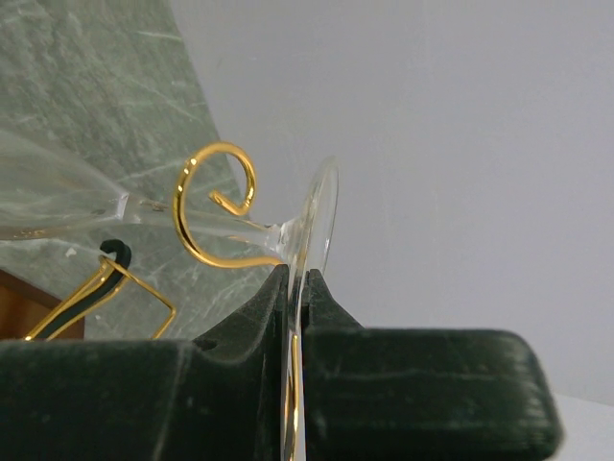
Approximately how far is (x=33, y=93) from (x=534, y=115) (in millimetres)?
459

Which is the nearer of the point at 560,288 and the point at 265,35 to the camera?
the point at 265,35

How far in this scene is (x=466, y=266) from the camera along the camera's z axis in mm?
493

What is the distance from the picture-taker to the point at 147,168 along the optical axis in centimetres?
43.5

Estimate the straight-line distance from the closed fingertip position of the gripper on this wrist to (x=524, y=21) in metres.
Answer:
0.32

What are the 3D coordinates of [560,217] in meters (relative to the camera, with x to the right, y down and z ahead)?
(0.267, -0.011, 0.405)

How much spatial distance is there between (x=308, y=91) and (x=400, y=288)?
30.8 cm

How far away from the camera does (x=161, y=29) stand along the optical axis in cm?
43.7

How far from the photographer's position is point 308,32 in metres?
0.40

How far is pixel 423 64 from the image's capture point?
375 mm

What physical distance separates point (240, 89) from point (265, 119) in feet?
0.16

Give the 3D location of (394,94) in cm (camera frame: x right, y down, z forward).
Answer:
(8.7, -14.3, 40.5)

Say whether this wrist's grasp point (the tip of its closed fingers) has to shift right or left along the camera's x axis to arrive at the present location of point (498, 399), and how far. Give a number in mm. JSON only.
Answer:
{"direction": "right", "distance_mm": 18}

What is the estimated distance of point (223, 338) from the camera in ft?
0.26

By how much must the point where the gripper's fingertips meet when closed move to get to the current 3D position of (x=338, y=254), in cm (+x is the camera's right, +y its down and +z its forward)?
(4.0, 2.5, 43.0)

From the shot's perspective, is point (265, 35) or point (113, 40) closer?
point (113, 40)

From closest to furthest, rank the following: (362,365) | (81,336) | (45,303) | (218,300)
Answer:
(362,365), (45,303), (81,336), (218,300)

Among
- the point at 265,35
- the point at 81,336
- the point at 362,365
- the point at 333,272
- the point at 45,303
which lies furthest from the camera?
the point at 333,272

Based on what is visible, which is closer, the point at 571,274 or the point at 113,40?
the point at 113,40

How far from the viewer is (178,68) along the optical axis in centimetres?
46.3

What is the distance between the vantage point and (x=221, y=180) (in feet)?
1.79

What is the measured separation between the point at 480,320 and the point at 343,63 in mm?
388

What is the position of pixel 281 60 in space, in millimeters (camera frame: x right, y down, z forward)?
(-38, -193, 433)

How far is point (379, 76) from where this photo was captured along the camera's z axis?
400 mm

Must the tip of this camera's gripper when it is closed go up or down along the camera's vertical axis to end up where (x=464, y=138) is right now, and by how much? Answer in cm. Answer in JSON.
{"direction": "up", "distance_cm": 11.2}

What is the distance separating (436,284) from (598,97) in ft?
0.95

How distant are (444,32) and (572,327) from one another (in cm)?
39.0
